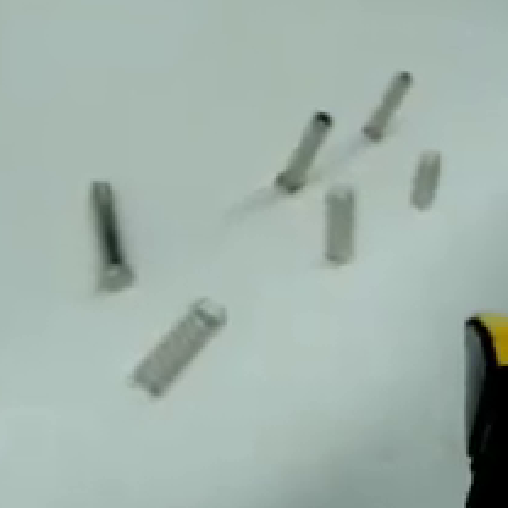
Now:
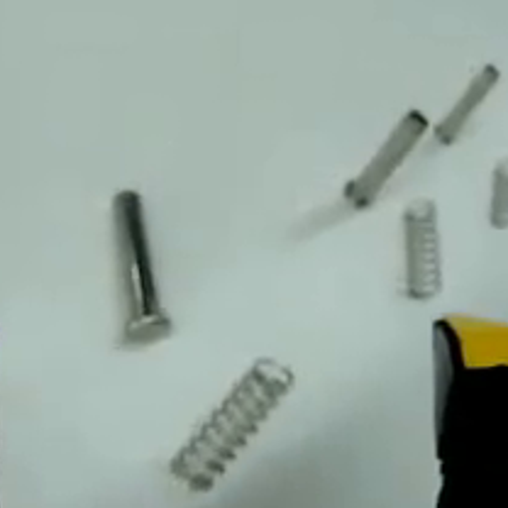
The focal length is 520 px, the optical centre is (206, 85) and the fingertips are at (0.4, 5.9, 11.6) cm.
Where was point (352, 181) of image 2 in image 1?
[282, 173]
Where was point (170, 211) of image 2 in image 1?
[135, 195]
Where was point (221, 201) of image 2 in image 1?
[174, 189]
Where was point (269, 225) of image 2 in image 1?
[217, 205]
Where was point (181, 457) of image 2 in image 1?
[140, 372]
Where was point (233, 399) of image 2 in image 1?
[180, 329]
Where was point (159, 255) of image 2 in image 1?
[126, 227]
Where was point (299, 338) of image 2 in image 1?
[234, 288]
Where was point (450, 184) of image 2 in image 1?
[376, 172]
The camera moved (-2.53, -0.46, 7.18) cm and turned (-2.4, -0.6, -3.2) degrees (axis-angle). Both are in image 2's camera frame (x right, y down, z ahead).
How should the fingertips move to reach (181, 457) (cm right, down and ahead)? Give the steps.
Same point in image 1: (140, 372)
Lens distortion: too large to triangulate
Depth ≈ 13.8 cm
Right of the camera ≈ -0.8 cm
Down from the camera ≈ 12.2 cm
From the fingertips = (right, down, depth) - fingertips = (-0.8, 12.2, 13.8) - (0.4, 5.9, 11.6) = (-1.2, 6.3, 2.2) cm
Between the fingers? no
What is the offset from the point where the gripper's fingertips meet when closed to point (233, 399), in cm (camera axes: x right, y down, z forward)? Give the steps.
Same point in image 1: (180, 329)
Lens distortion: too large to triangulate
Depth ≈ 15.9 cm
Right of the camera ≈ 0.9 cm
Down from the camera ≈ 11.1 cm
From the fingertips = (right, down, depth) - fingertips = (0.9, 11.1, 15.9) - (0.4, 5.9, 11.6) = (0.5, 5.2, 4.3) cm
Between the fingers? no
